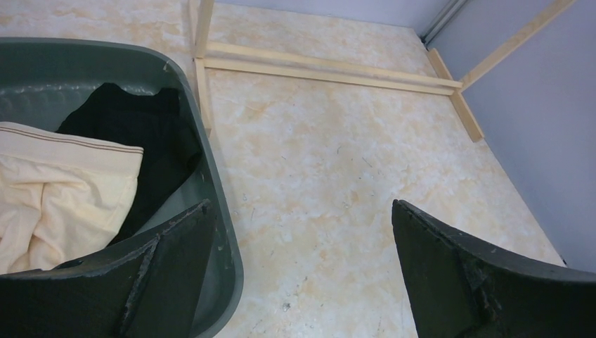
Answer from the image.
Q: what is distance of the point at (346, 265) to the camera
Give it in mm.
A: 418 mm
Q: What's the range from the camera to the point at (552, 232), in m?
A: 0.672 m
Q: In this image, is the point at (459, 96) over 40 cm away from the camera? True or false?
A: True
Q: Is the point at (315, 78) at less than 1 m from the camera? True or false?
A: True
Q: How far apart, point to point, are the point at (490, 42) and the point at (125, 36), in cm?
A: 78.8 cm
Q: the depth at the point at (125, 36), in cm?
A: 44.9 cm
